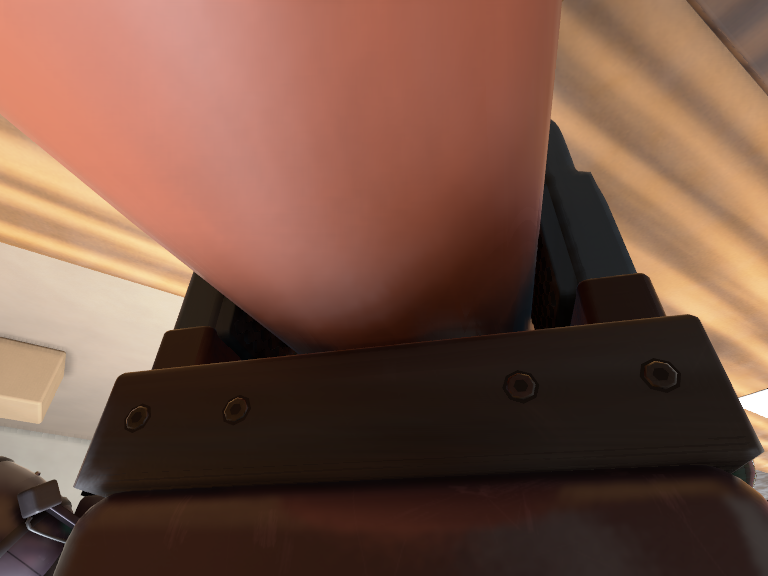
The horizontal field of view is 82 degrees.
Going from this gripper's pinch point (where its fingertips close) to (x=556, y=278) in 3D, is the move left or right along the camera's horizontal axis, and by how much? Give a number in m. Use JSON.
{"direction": "right", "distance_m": 0.026}

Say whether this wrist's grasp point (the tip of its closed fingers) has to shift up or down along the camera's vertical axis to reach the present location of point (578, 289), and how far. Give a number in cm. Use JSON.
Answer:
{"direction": "down", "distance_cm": 2.6}

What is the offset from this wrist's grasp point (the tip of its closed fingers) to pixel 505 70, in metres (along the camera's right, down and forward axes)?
(0.007, 0.005, -0.086)

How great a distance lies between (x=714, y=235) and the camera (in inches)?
15.54

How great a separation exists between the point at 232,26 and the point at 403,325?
4.6cm

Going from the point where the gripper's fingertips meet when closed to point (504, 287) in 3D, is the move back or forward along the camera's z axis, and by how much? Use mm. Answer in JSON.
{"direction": "back", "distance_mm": 55}

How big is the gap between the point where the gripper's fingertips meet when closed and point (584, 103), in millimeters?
231

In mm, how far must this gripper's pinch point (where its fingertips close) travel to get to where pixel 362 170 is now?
88

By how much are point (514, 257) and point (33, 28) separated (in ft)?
0.20

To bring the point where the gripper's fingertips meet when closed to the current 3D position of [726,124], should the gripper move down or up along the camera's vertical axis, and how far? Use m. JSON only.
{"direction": "up", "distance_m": 0.087}

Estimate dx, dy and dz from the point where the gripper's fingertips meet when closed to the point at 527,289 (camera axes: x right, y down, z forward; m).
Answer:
(0.024, 0.026, -0.042)

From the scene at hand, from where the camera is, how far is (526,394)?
0.06 m

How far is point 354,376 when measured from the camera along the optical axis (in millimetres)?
68

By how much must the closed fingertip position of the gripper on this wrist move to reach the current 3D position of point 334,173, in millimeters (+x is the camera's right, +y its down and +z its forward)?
(-9, 15, -87)

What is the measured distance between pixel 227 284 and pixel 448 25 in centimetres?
4.2

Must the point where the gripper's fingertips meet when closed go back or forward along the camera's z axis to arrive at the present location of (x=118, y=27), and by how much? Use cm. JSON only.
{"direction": "back", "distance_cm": 9.9}

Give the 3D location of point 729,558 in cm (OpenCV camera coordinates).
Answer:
(3.5, 2.8, 4.5)

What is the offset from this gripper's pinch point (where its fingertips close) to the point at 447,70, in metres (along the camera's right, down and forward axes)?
(0.001, 0.007, -0.090)

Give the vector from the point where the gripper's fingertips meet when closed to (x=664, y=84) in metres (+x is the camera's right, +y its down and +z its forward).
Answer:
(0.175, -0.105, 0.155)

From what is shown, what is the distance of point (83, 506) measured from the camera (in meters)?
0.48
